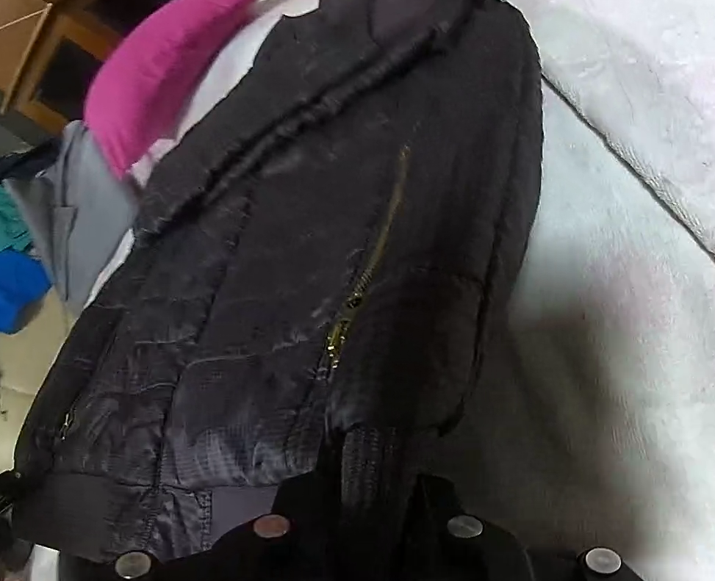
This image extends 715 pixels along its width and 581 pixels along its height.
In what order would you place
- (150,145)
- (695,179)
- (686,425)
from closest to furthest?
(686,425) < (695,179) < (150,145)

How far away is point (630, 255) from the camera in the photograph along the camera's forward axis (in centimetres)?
16.1

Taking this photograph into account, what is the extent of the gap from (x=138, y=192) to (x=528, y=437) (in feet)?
2.748

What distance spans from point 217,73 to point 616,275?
689mm

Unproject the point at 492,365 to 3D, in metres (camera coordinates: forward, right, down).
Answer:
(0.180, 0.056, 0.031)

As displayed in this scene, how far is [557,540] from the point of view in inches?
5.15

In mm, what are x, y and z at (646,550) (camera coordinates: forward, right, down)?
(110, 97, 85)

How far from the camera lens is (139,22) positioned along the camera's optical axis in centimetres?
91.5

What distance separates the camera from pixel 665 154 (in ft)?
0.533

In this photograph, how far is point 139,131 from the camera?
628 mm

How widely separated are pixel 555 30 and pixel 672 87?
0.109m

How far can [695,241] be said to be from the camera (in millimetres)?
142

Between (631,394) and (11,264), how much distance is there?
1025 mm

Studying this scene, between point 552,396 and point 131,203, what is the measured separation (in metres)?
0.811

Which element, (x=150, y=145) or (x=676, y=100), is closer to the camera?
(x=676, y=100)

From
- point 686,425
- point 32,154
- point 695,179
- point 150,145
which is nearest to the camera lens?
point 686,425

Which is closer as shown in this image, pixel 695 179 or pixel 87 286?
pixel 695 179

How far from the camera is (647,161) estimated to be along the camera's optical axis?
0.167m

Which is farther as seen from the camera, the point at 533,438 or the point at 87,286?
the point at 87,286

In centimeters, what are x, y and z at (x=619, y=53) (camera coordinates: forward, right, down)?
(20.8, 15.4, -14.4)

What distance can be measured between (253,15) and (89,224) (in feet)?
1.617

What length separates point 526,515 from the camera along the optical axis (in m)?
0.142

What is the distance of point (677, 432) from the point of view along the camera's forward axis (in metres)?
0.122
